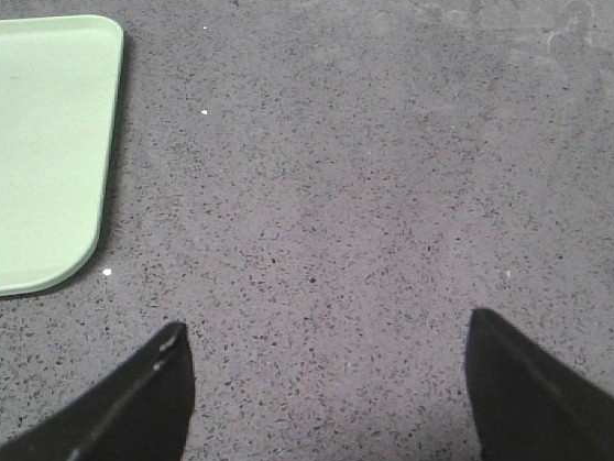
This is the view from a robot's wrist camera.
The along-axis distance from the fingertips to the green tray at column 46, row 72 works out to thirty-four centimetres.
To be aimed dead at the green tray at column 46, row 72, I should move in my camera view up.
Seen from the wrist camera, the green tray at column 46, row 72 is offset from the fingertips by twenty-two centimetres left.
